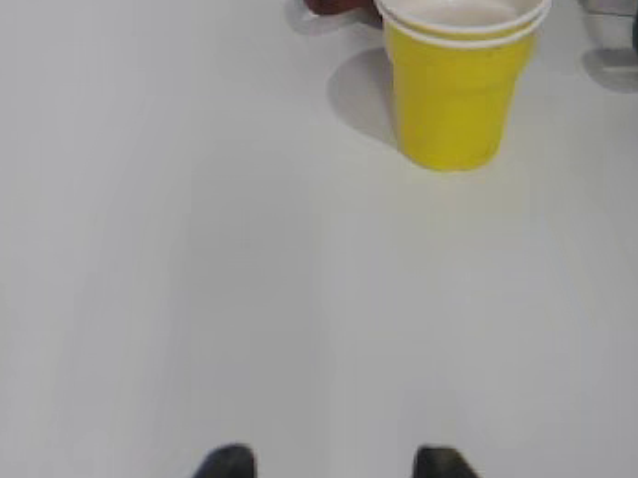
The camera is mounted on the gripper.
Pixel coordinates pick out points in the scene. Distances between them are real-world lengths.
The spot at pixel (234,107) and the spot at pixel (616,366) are 8.7 in apart.
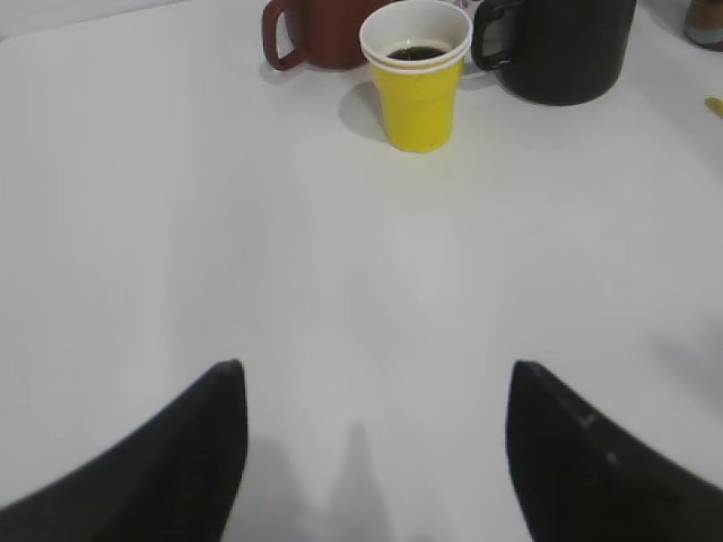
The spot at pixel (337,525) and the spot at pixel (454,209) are 8.0 in apart.
